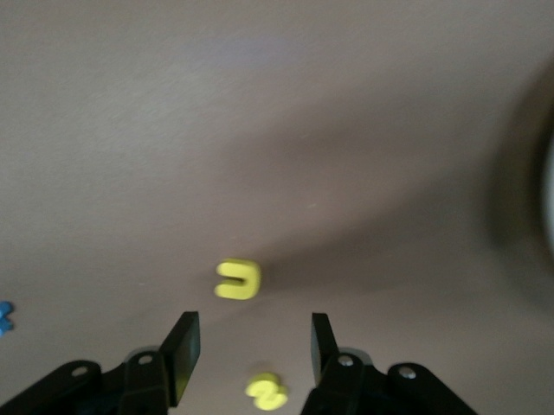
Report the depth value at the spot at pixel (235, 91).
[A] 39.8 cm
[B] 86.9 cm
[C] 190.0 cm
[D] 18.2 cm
[D] 18.2 cm
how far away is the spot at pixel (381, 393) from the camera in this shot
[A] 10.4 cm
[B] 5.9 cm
[A] 10.4 cm
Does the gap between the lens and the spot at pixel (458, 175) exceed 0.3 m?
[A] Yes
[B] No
[B] No
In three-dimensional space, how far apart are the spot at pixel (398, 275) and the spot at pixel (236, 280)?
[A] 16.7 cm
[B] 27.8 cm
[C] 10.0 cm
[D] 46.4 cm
[C] 10.0 cm
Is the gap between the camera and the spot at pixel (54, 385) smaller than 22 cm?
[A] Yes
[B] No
[A] Yes
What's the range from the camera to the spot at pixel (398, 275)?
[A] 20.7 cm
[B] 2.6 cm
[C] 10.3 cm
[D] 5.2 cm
[A] 20.7 cm
